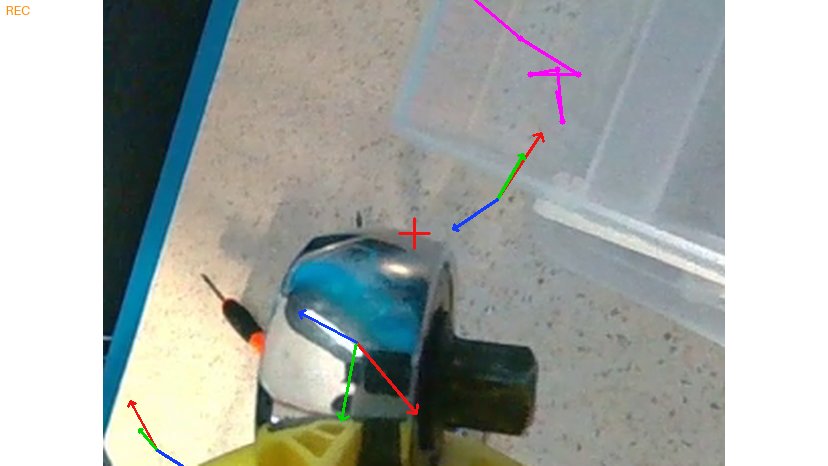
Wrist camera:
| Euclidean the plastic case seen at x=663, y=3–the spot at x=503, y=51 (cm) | 8 |
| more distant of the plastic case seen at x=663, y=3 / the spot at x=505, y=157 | spot at x=505, y=157 |
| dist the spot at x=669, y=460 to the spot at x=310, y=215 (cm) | 24 |
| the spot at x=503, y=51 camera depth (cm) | 35 |
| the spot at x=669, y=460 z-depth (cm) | 26 |
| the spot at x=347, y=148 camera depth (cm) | 43 |
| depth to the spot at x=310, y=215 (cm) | 44 |
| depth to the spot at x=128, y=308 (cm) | 67 |
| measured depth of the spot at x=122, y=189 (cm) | 65 |
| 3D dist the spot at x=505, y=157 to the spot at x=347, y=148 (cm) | 12 |
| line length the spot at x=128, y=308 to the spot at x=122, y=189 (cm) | 10 |
